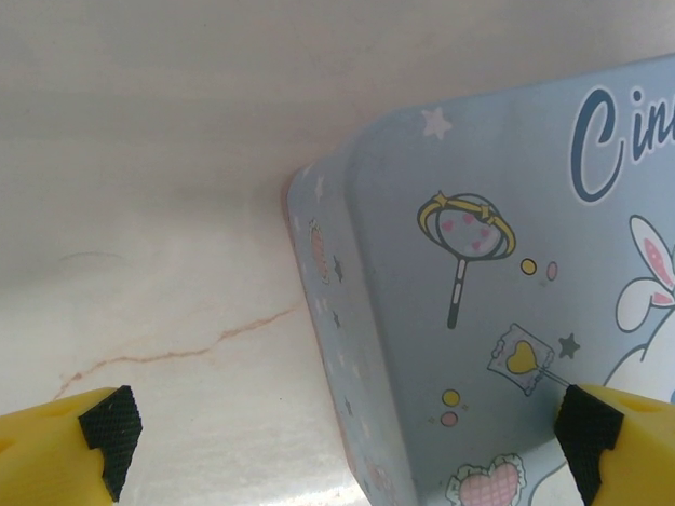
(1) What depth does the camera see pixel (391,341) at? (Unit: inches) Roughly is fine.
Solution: ~3 inches
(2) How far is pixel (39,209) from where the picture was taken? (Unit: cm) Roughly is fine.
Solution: ~12 centimeters
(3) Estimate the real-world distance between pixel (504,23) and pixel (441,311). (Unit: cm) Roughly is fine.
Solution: ~13 centimeters
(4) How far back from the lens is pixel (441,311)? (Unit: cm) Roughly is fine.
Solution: ~9 centimeters
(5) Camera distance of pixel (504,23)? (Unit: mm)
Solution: ~166 millimeters
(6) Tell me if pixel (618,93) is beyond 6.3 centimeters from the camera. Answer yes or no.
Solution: yes
